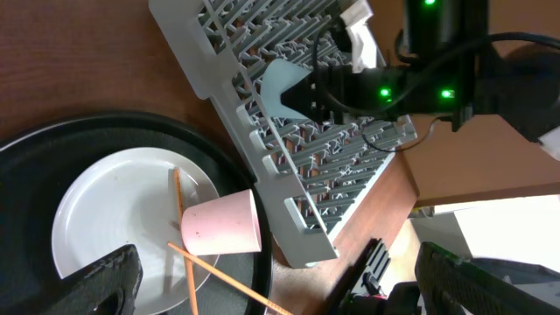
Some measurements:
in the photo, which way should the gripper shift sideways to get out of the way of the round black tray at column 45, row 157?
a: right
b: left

a

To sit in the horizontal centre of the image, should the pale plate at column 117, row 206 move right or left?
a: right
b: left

a

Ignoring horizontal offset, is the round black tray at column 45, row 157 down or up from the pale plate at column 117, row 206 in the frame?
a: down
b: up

b

